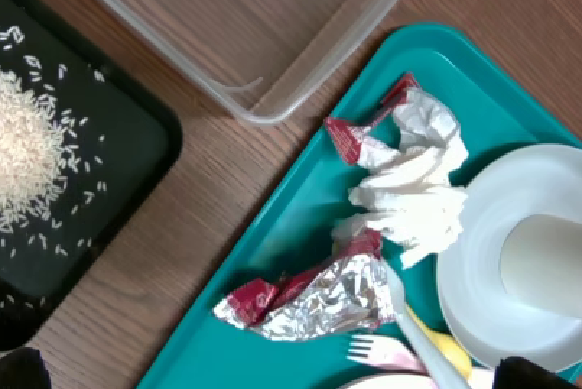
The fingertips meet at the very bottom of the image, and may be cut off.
the plate at (548, 178) horizontal side vs hand: right
sensor-to-plate at (548, 178) distance: 38 cm
